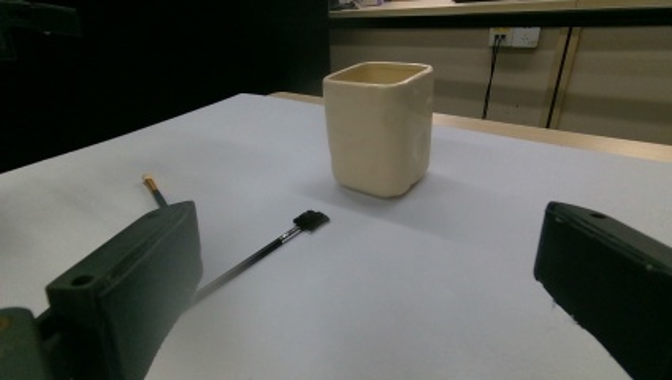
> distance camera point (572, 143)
0.442 metres
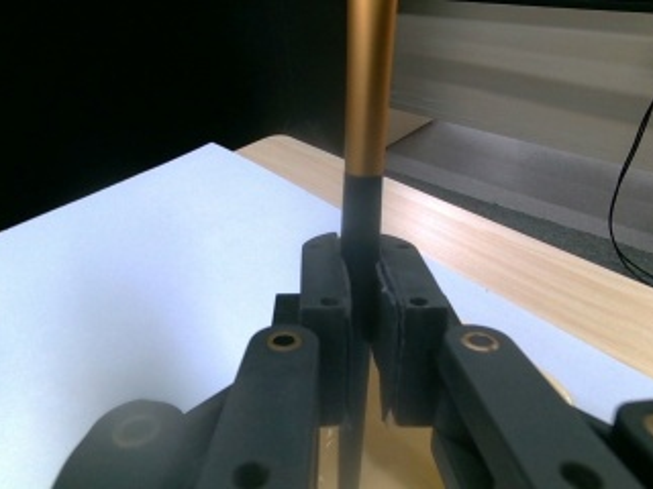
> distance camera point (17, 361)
0.299 metres
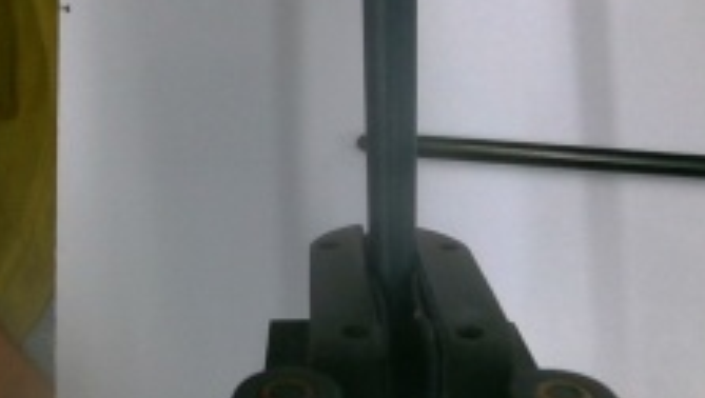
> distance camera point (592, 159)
0.174 metres
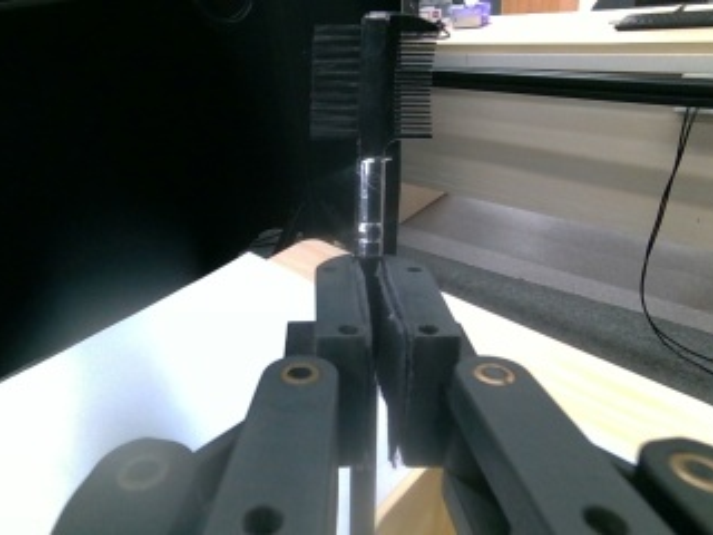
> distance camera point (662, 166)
1.207 metres
